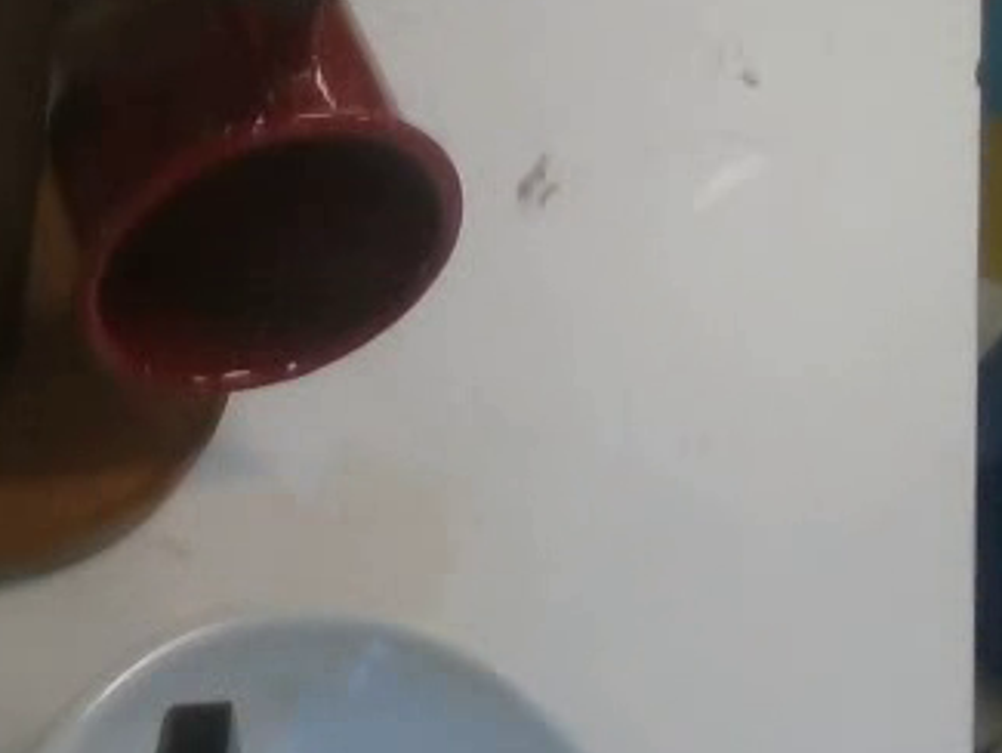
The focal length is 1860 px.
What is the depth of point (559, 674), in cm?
51.0
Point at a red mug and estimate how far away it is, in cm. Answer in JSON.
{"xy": [260, 211], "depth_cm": 47.6}
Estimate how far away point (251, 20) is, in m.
0.419
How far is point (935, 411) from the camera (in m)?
0.589
